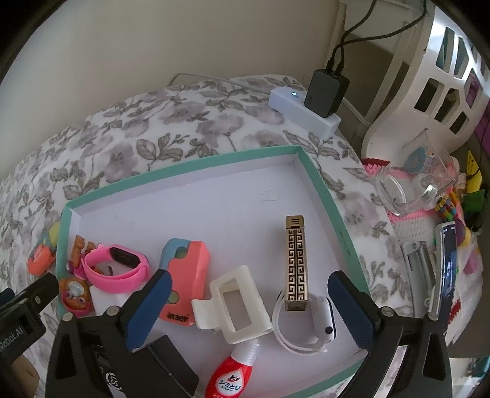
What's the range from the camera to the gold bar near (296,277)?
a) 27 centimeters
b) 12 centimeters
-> b
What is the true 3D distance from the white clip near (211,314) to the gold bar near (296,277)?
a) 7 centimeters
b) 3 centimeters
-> a
